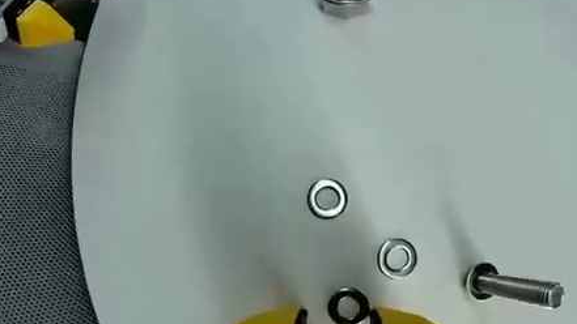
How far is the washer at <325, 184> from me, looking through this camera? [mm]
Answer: 137 mm.
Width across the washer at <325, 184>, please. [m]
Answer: 0.02 m.
